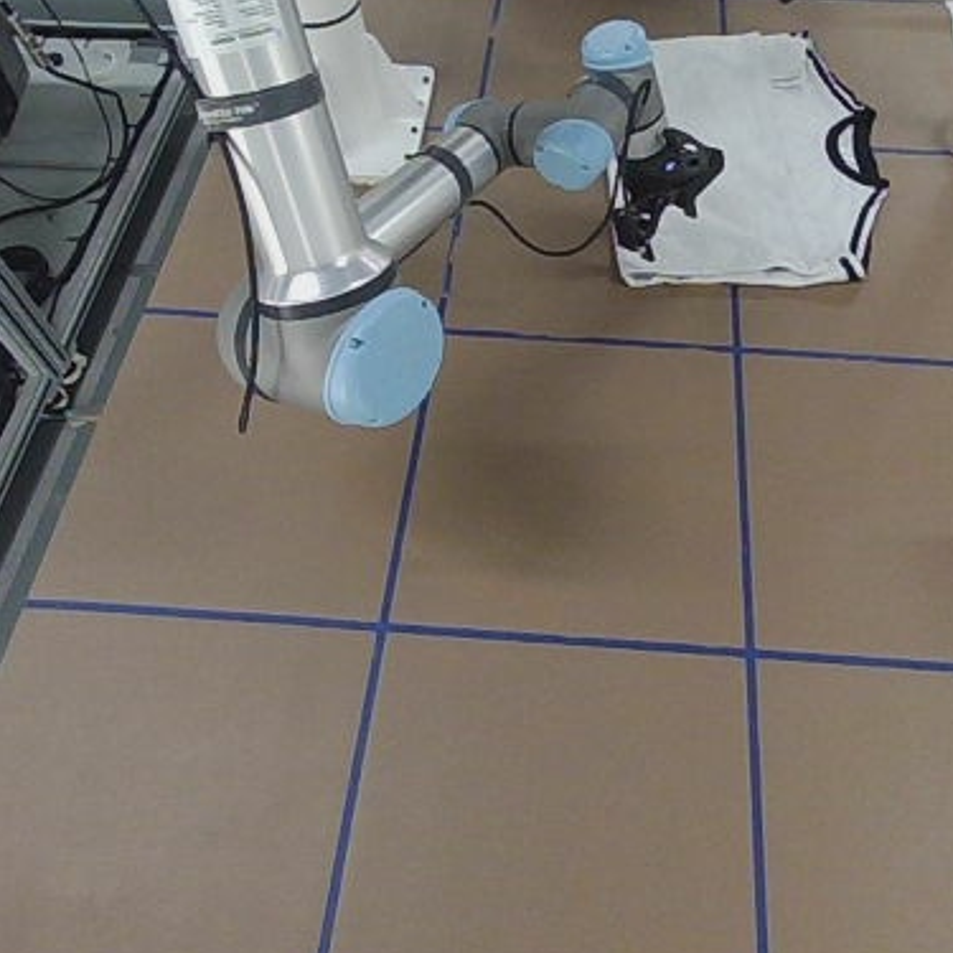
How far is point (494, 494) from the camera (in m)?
1.116
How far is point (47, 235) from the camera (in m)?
2.312
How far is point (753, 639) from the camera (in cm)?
101.2
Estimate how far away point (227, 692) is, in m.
0.980
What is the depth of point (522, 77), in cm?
155.9
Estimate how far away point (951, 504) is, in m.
1.109
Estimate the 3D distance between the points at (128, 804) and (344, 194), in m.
0.649
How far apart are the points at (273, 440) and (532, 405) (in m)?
0.322
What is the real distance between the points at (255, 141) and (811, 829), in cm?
80.0
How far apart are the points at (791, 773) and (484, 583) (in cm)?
37.4
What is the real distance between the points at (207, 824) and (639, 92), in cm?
87.2
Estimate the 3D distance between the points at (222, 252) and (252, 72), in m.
0.725
